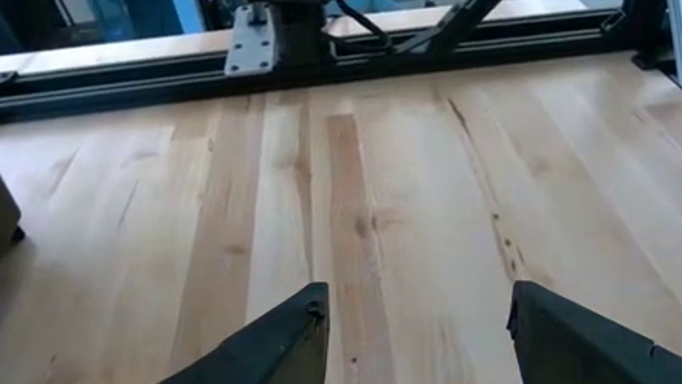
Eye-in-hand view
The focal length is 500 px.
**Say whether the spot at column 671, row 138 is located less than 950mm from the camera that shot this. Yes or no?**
Yes.

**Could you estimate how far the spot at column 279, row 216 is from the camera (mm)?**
About 390mm.

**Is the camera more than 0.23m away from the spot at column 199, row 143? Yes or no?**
Yes.

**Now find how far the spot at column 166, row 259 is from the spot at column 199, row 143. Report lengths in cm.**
About 14.7cm.

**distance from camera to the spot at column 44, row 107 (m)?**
About 0.547m.

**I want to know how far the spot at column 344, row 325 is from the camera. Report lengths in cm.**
About 30.4cm.

